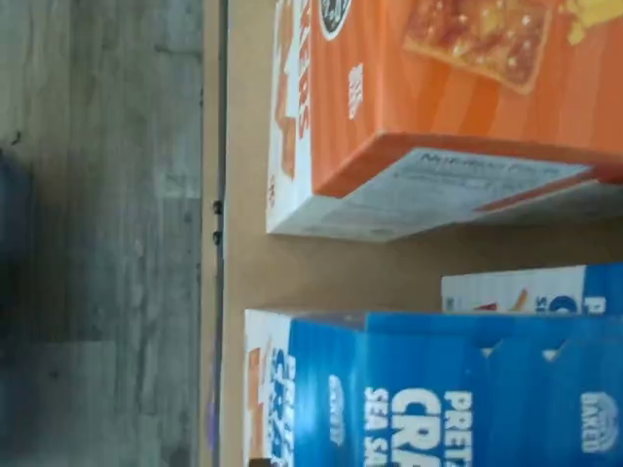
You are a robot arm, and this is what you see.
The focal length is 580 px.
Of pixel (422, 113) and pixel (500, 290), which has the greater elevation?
Pixel (422, 113)
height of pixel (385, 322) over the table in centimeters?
Roughly 21.1cm
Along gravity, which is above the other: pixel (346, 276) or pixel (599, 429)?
Pixel (599, 429)
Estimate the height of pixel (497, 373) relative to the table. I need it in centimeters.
Roughly 21.4cm
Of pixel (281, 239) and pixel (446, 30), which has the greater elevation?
Pixel (446, 30)
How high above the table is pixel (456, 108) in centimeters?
Roughly 21.1cm
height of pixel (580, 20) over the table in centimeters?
Roughly 21.0cm
